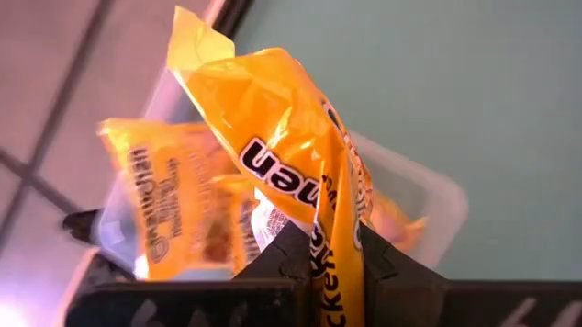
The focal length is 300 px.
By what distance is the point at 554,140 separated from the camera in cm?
23.5

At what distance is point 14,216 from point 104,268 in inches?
59.96

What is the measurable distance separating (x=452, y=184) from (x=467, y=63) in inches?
4.05

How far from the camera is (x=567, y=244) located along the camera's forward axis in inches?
9.17

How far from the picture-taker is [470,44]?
0.816ft

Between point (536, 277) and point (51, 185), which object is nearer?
point (536, 277)

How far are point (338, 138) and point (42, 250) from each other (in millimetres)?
1759

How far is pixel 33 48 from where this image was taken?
4.421ft

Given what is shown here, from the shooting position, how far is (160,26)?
118.9cm

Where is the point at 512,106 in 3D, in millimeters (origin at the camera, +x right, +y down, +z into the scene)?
(183, -47, 242)

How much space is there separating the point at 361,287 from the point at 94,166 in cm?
148.6

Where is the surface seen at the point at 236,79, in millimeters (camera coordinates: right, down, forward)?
(-15, -23, 84)

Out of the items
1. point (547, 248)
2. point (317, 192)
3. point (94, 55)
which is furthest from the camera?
point (94, 55)

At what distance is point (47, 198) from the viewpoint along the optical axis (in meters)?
1.341

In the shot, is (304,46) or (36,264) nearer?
(304,46)

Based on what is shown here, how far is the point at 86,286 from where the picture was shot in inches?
13.07

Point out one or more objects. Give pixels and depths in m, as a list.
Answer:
- yellow Maruchan packet [292,147]: 0.079 m

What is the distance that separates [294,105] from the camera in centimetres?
8.1
